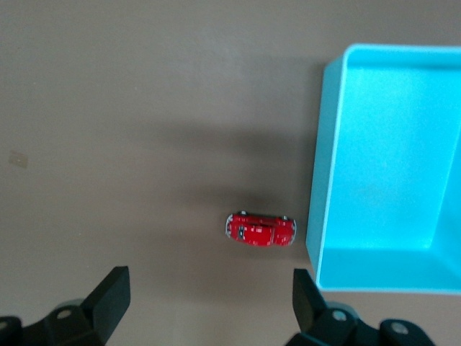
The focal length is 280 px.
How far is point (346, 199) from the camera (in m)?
0.456
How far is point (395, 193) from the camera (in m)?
0.452
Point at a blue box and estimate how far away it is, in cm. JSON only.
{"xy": [385, 226], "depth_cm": 46.9}
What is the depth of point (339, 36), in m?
0.391
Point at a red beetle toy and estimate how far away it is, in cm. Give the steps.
Position in the image: (255, 230)
Opposite edges: (225, 225), (295, 234)
Apparent span = sqrt((295 - 225)^2 + (234 - 225)^2) = 71 px
True span ≈ 11.3 cm
Depth = focal length * true span / apparent span = 280 * 11.3 / 71 = 44.6 cm
